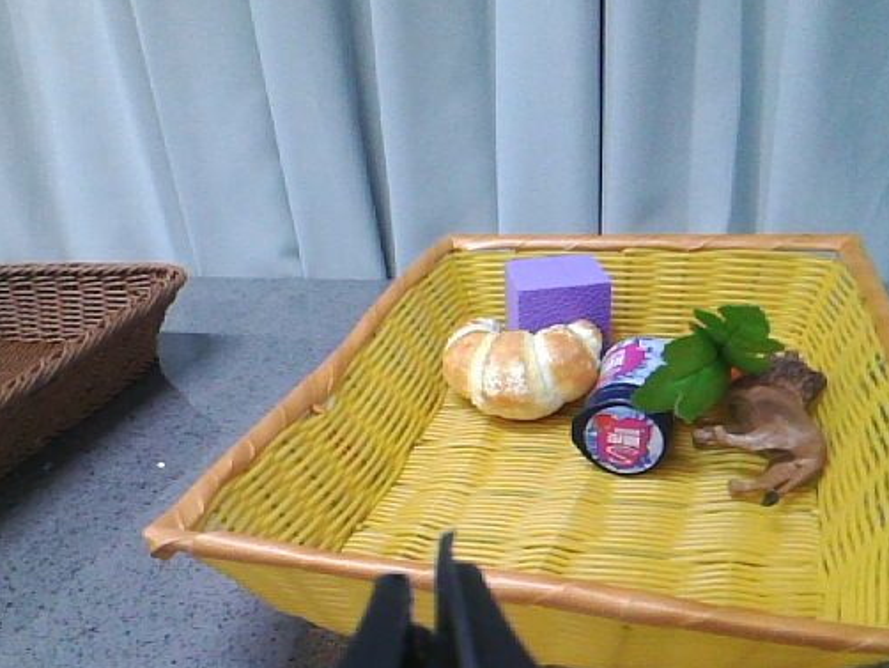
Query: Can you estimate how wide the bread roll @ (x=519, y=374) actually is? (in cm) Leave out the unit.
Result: 5.1
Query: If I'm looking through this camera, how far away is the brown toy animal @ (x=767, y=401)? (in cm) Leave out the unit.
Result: 45.4
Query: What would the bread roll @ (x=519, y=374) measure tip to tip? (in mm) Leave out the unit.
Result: 93
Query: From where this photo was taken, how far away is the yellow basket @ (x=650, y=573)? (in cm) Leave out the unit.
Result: 39.0
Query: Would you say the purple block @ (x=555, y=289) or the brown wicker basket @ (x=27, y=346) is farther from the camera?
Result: brown wicker basket
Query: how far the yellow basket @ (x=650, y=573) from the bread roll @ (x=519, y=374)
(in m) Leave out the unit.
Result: 0.145
